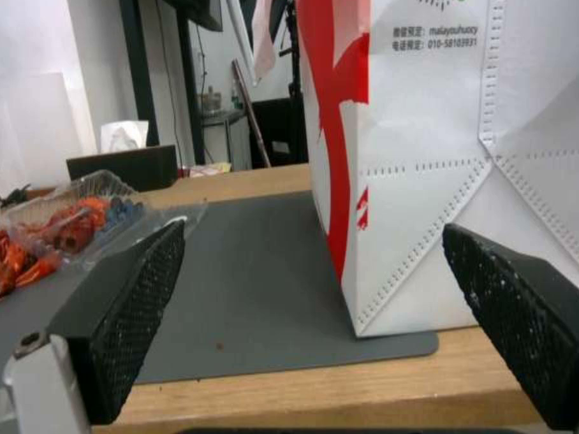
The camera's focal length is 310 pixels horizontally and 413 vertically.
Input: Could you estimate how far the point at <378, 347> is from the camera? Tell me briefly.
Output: 0.239 metres.
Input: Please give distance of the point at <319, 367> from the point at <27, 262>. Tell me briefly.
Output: I'd say 0.419 metres.
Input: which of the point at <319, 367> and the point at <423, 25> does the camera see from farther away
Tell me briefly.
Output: That's the point at <319, 367>.
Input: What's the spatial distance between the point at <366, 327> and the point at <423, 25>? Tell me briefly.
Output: Roughly 0.164 metres in a straight line.
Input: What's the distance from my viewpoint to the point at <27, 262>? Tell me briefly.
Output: Somewhere near 0.412 metres.
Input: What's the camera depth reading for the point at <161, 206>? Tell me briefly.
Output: 0.652 metres or so.
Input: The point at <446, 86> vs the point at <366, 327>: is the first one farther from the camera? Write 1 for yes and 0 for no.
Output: 0
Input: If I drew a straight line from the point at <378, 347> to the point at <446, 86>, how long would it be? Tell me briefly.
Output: 0.148 metres
